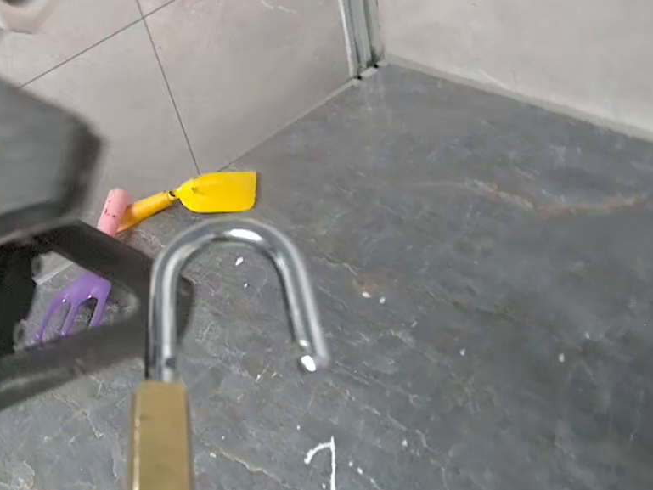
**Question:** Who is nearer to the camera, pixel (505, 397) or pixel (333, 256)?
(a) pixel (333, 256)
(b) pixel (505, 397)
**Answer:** (b)

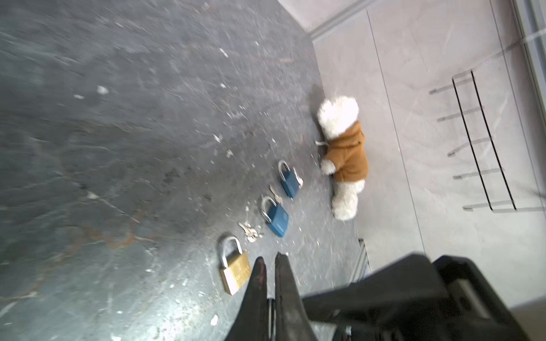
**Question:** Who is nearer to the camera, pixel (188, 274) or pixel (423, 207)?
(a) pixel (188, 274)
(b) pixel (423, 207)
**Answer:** (a)

